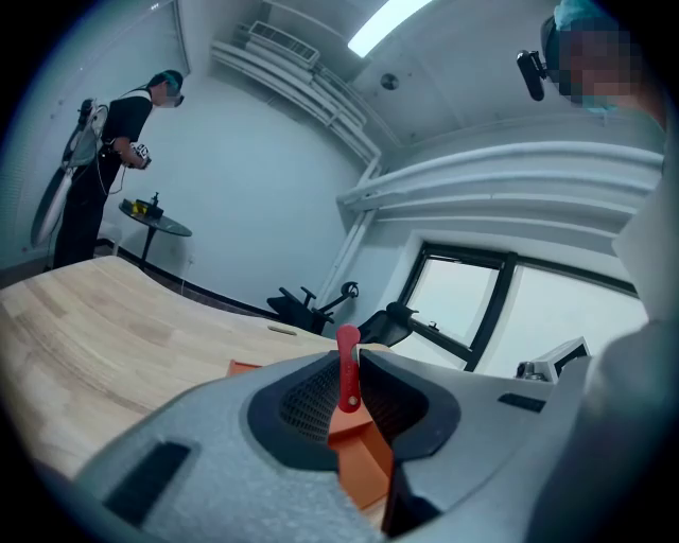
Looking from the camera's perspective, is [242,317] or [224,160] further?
[224,160]

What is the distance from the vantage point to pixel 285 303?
4.861 ft

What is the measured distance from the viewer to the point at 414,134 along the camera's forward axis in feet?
5.810

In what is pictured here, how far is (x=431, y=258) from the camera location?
162.4cm

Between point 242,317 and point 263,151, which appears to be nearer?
point 242,317

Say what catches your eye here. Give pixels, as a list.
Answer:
- orange box [363,463]

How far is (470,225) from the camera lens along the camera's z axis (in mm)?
1123

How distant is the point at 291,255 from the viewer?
2.055 m

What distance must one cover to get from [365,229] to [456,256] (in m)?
1.091

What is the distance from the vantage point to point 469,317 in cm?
113.1

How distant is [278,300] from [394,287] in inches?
46.86

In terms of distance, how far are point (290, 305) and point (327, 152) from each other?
211.6 centimetres

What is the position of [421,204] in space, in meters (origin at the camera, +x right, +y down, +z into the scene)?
(0.783, -0.687, 1.461)

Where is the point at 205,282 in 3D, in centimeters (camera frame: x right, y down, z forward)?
(-168.2, 12.8, 159.6)

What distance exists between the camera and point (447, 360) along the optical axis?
1.116 metres

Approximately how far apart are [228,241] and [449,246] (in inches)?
96.70

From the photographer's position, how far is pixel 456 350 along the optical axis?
1.072 m
